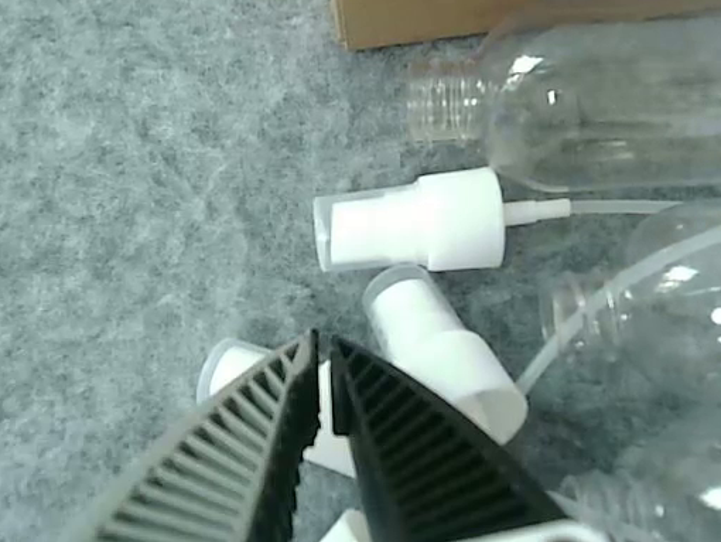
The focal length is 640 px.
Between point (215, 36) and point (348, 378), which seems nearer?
point (348, 378)

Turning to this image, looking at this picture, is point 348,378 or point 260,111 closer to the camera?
point 348,378

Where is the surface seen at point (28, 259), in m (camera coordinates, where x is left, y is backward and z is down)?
(0.086, -0.170, -0.003)

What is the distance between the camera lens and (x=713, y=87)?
5.50 inches

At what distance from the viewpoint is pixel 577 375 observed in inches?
5.63

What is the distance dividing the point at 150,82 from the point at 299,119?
0.043 m

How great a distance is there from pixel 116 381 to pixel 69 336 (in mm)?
17

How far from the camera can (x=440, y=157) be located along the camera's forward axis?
16.3 centimetres

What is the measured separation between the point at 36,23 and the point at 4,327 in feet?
0.282

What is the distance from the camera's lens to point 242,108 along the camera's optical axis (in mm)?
172

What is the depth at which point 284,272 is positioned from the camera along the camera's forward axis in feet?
0.526

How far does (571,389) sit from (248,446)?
0.078m

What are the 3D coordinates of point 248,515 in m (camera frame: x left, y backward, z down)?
(0.015, -0.087, 0.033)

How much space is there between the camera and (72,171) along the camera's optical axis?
0.174 metres

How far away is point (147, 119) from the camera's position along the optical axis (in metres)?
0.174

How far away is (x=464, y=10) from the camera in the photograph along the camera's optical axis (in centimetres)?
15.8

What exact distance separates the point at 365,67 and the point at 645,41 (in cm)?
6.9

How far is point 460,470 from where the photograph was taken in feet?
0.311

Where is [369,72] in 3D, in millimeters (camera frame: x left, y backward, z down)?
(-2, -170, -52)

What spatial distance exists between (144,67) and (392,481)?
136 millimetres
